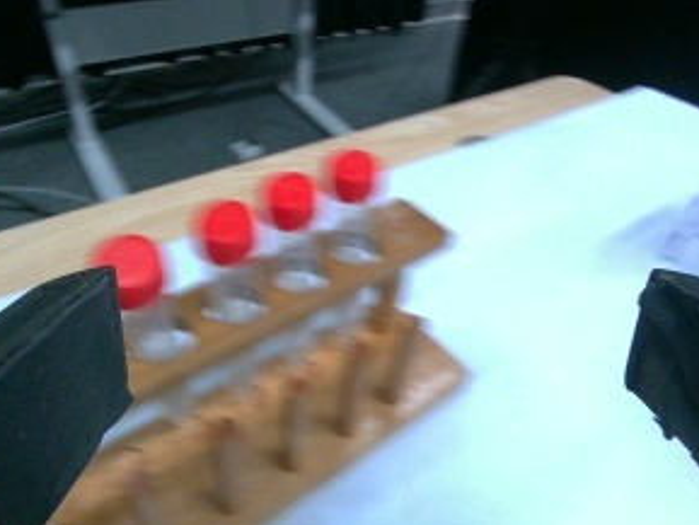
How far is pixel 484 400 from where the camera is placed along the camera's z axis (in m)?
0.280

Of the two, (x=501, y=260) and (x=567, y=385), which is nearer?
(x=567, y=385)

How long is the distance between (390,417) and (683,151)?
437 millimetres

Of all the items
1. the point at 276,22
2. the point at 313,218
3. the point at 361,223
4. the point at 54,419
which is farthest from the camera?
the point at 276,22

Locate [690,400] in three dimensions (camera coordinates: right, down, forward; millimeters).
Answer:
(49, 20, 77)

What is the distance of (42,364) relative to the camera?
6.5 cm

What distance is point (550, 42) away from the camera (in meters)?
1.432

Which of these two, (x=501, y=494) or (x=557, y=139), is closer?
(x=501, y=494)

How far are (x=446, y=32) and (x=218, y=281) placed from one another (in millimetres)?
2725

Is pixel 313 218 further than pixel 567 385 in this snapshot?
No

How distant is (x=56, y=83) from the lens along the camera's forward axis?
1.860 meters

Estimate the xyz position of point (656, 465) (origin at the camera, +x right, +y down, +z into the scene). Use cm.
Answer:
(15.0, 10.0, 26.1)

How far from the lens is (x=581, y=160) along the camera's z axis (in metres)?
0.486

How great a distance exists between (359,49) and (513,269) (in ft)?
7.208

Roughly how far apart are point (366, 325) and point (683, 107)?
51.3 cm

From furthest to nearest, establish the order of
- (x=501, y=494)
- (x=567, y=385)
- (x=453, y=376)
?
(x=567, y=385) → (x=453, y=376) → (x=501, y=494)

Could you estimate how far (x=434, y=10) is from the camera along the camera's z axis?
8.723 ft

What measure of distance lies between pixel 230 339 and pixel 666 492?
217 mm

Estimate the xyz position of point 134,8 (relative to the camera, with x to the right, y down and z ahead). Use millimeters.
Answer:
(-609, -717, 1458)

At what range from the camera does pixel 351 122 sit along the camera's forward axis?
1.805 meters

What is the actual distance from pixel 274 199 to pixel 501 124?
1.478 feet

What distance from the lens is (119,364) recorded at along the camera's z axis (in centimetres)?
8.5

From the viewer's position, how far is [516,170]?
0.462 m
